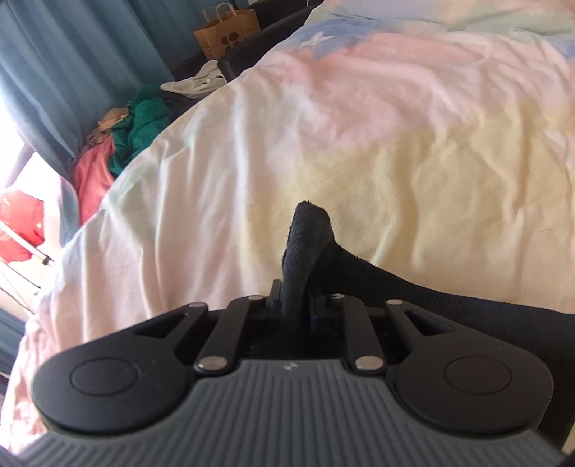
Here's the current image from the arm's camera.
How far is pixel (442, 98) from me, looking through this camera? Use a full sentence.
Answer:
The range from the camera to pixel (442, 98) is 0.237m.
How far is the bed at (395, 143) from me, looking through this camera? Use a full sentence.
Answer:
The range from the camera to the bed at (395, 143) is 0.230m.
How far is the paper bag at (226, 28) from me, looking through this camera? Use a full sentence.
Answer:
The range from the camera to the paper bag at (226, 28) is 0.995m.
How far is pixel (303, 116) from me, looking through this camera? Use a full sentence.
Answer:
The range from the camera to pixel (303, 116) is 0.299m.
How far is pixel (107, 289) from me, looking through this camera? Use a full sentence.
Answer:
The range from the camera to pixel (107, 289) is 0.244m.
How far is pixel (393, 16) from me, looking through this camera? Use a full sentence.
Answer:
The range from the camera to pixel (393, 16) is 0.414m.
